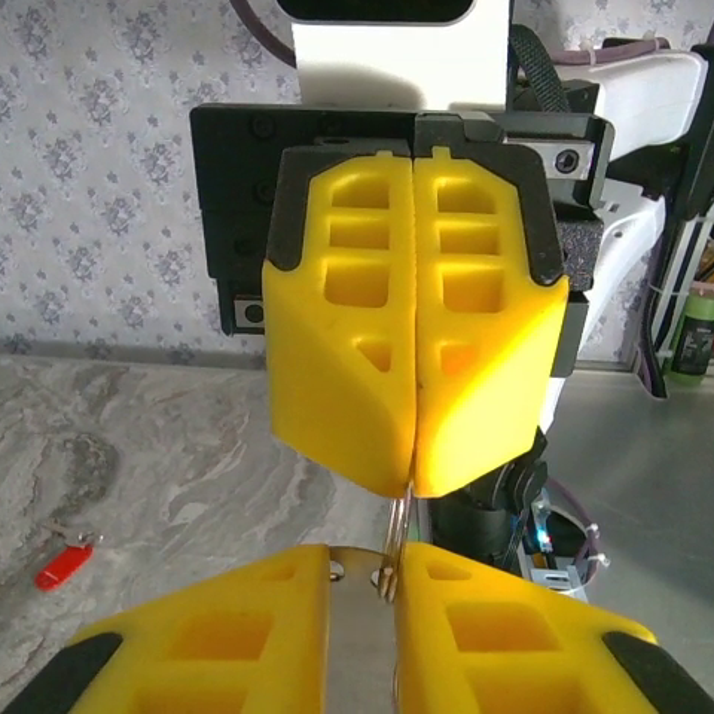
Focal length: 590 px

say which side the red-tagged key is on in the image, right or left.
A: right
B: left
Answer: B
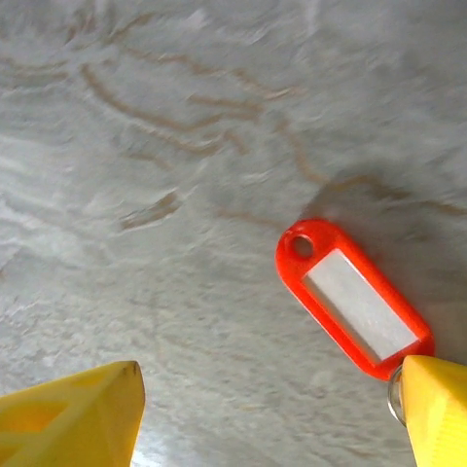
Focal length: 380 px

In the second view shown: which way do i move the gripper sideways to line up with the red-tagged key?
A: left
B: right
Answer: B
